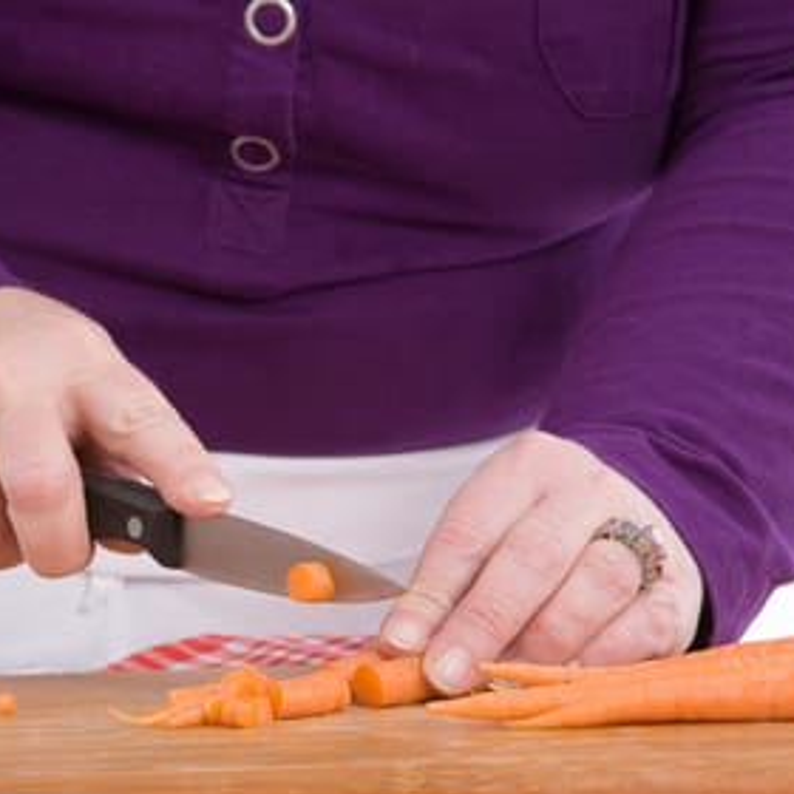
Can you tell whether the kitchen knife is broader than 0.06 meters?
No.
